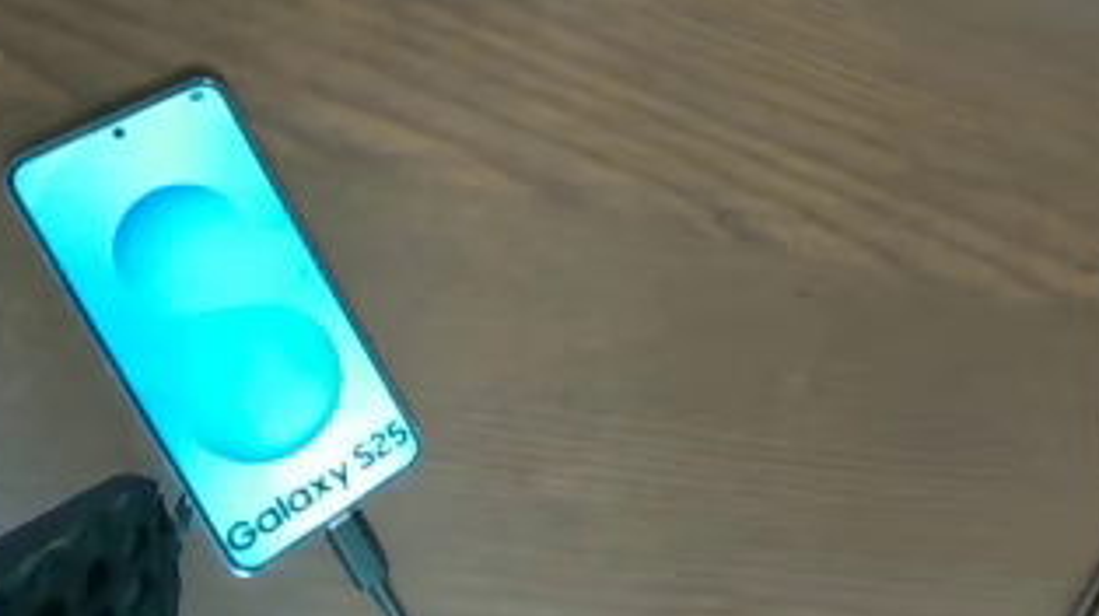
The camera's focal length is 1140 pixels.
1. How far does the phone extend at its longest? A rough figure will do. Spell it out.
six inches
